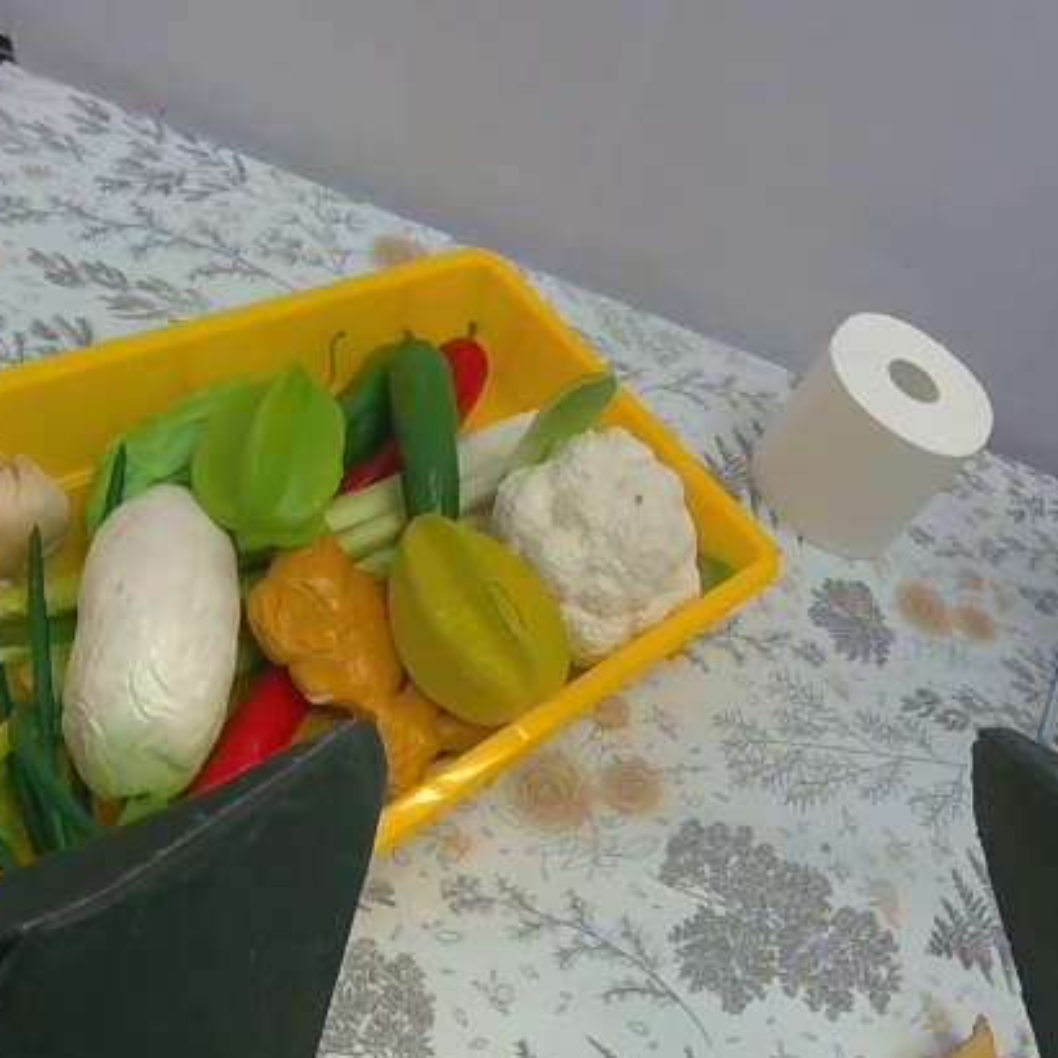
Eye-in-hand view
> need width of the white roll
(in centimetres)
14.1
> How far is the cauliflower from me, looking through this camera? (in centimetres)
44.6
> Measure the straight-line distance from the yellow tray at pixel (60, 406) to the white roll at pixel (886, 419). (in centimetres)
39.4
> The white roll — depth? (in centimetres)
55.4
